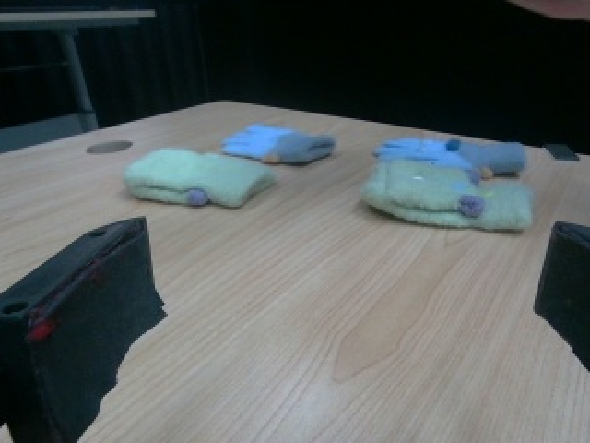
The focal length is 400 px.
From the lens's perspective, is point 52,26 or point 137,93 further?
point 137,93

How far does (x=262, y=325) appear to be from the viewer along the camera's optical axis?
19.4 cm

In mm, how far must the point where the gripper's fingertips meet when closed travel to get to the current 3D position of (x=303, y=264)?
126

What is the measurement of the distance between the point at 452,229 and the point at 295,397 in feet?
0.547

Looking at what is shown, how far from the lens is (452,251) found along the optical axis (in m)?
0.244

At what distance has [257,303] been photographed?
0.683 ft

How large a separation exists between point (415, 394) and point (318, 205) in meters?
0.174

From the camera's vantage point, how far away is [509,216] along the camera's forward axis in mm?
258

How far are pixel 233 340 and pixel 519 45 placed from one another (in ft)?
1.886

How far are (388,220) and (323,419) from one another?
0.163m

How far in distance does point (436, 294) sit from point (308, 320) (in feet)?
0.229

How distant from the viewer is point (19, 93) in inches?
57.35

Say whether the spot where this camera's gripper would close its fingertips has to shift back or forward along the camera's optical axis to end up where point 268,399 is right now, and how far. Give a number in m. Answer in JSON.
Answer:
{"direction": "forward", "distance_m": 0.044}

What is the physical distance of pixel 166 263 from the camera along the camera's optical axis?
24.5 cm

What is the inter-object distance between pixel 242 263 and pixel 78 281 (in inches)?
6.85

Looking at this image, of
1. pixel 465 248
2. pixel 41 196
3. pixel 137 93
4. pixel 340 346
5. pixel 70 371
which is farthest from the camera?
pixel 137 93

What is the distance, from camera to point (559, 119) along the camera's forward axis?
53.3 cm

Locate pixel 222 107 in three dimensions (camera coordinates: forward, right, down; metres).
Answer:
(0.630, -0.114, -0.178)

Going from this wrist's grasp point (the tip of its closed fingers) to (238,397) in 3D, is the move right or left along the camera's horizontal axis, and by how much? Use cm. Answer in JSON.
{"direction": "left", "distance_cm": 3.5}

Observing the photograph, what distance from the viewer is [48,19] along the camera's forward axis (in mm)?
1200

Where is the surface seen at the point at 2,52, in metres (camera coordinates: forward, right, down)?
(1.376, -0.987, -0.571)

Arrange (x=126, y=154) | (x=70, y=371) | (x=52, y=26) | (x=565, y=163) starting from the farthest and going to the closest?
(x=52, y=26)
(x=126, y=154)
(x=565, y=163)
(x=70, y=371)

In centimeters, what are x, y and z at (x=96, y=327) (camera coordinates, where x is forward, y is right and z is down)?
(7.3, -3.6, 1.9)

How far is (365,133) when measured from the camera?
1.556ft

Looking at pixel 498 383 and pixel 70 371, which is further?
pixel 498 383

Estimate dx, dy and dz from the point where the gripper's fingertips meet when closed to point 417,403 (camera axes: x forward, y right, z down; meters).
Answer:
(0.039, 0.034, 0.063)
